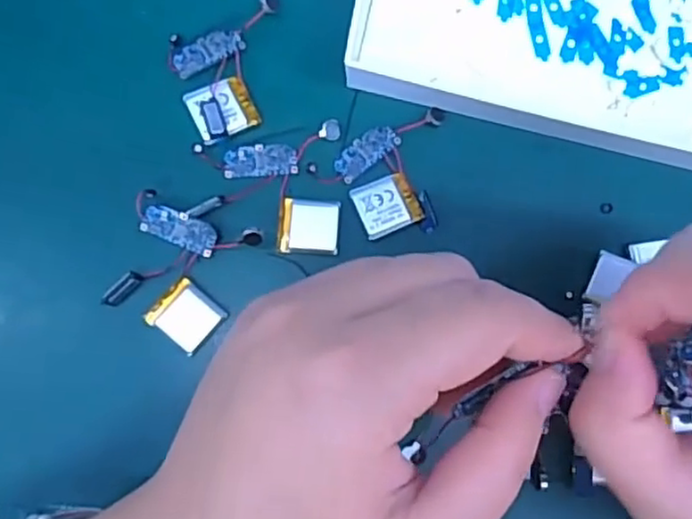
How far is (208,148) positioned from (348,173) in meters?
0.054

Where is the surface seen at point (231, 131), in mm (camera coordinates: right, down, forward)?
(-42, -50, 274)

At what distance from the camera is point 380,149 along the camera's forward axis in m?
0.275

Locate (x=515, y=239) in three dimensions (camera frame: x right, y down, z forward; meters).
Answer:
(0.071, -0.009, 0.271)

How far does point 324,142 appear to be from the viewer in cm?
27.5

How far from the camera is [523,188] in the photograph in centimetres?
27.3

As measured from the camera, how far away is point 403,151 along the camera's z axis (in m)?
0.274

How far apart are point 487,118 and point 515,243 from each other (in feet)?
0.176

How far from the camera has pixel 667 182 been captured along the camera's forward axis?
269mm

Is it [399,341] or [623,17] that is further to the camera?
[623,17]

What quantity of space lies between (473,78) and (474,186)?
0.045 meters

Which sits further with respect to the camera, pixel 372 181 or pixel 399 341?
pixel 372 181

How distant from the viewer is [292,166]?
0.905 ft

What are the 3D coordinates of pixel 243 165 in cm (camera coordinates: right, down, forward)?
(-3.7, -3.7, 27.6)

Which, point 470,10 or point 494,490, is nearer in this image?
point 494,490

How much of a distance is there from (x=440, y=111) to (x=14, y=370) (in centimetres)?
18.8

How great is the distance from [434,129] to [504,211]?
0.044 metres

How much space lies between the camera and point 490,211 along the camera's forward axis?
272 mm

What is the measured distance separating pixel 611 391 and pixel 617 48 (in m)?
0.175

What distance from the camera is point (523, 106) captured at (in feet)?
0.902

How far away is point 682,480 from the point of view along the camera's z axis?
15.5cm
